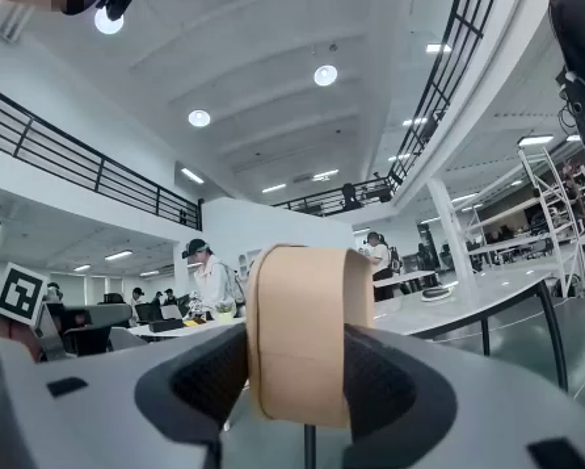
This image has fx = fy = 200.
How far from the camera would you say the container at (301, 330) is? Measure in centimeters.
Approximately 8.7 cm.
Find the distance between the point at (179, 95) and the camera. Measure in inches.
Approximately 138.2 in.
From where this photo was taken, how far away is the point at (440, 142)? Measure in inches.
Approximately 102.0 in.
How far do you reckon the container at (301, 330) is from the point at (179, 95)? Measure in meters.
Approximately 5.287 m.
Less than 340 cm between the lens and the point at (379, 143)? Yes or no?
No.
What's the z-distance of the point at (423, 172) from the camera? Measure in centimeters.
Approximately 340.4 cm.
